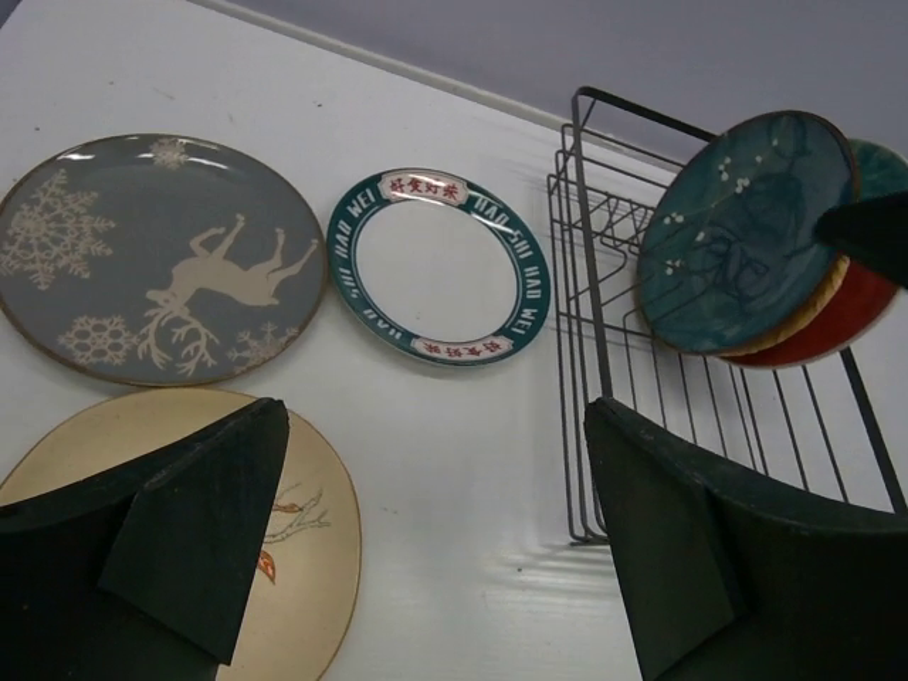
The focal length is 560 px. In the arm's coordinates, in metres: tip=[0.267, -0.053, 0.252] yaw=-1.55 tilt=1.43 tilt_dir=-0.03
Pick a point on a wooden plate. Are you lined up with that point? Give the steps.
Wooden plate: pixel (307, 580)
Where the gripper would land if lowered vertically: (316, 561)
Error right in the image ≈ -0.004 m
Error up in the image ≈ -0.011 m
Image right, in the arm's axes = (cos(yaw), sin(yaw)) = (cos(-1.55), sin(-1.55)) = (0.021, -1.000)
Image up, in the arm's axes = (-sin(yaw), cos(yaw)) = (1.000, 0.021)
Move = error right × image right + error up × image up = -0.004 × (0.021, -1.000) + (-0.011) × (1.000, 0.021) = (-0.011, 0.004) m
New position = tip + move = (0.267, -0.053) + (-0.011, 0.004) = (0.256, -0.049) m
Length of the move = √((-0.011)² + 0.004²) = 0.012 m
Lined up (within 0.02 m)? 0.012 < 0.02, so yes
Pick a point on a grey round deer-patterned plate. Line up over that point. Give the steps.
Grey round deer-patterned plate: pixel (165, 263)
Where the gripper would land if lowered vertically: (316, 561)
Error right in the image ≈ -0.132 m
Error up in the image ≈ 0.194 m
Image right, in the arm's axes = (cos(yaw), sin(yaw)) = (cos(-1.55), sin(-1.55)) = (0.021, -1.000)
Image up, in the arm's axes = (-sin(yaw), cos(yaw)) = (1.000, 0.021)
Move = error right × image right + error up × image up = -0.132 × (0.021, -1.000) + 0.194 × (1.000, 0.021) = (0.191, 0.136) m
New position = tip + move = (0.267, -0.053) + (0.191, 0.136) = (0.458, 0.083) m
Length of the move = √(0.191² + 0.136²) = 0.234 m
Lined up to begin with (within 0.02 m)? 0.234 ≥ 0.02, so no
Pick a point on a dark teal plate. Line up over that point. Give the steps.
Dark teal plate: pixel (732, 261)
Where the gripper would land if lowered vertically: (316, 561)
Error right in the image ≈ 0.305 m
Error up in the image ≈ 0.238 m
Image right, in the arm's axes = (cos(yaw), sin(yaw)) = (cos(-1.55), sin(-1.55)) = (0.021, -1.000)
Image up, in the arm's axes = (-sin(yaw), cos(yaw)) = (1.000, 0.021)
Move = error right × image right + error up × image up = 0.305 × (0.021, -1.000) + 0.238 × (1.000, 0.021) = (0.244, -0.300) m
New position = tip + move = (0.267, -0.053) + (0.244, -0.300) = (0.511, -0.353) m
Length of the move = √(0.244² + (-0.300)²) = 0.387 m
Lined up to begin with (within 0.02 m)? 0.387 ≥ 0.02, so no
